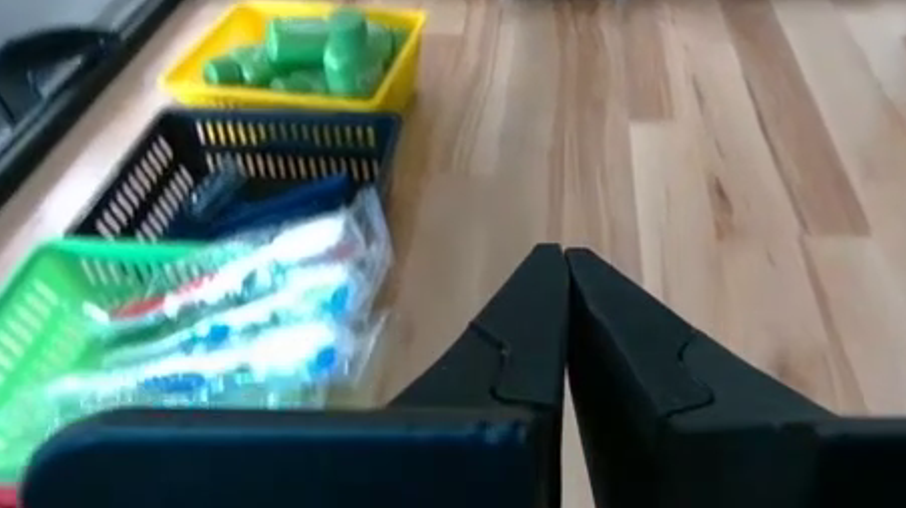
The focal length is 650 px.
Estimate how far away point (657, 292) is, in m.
0.352
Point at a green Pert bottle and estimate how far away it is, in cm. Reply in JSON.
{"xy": [352, 67], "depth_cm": 39.5}
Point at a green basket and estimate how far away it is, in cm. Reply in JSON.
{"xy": [27, 342], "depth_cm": 30.2}
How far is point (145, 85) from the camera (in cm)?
52.2
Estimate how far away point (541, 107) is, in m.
0.479
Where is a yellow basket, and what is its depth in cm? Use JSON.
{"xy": [238, 31], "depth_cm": 48.6}
